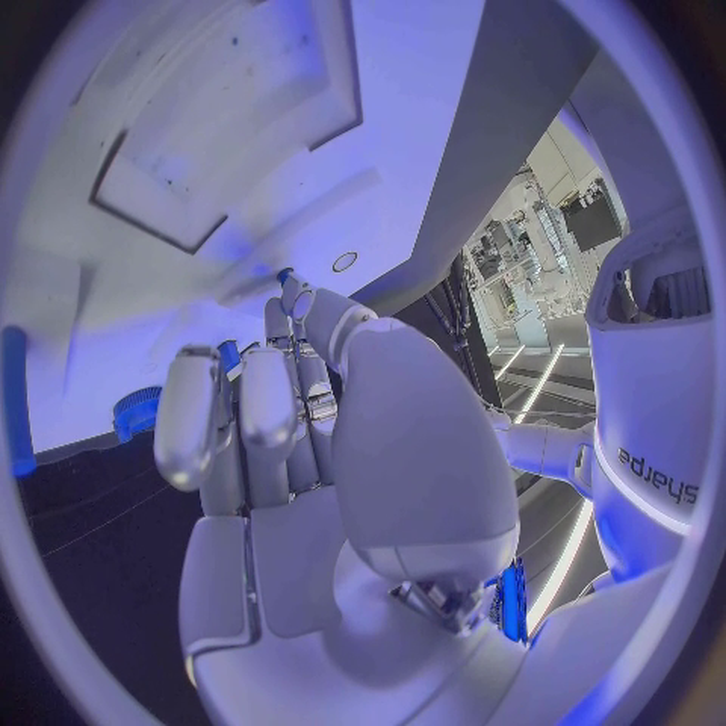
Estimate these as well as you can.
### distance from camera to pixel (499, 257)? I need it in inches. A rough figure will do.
107 inches

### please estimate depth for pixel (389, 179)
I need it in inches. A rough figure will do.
4 inches

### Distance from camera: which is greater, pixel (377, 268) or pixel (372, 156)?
pixel (377, 268)

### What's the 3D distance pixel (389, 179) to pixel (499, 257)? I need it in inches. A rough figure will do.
147 inches

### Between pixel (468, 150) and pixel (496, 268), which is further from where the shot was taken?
pixel (496, 268)

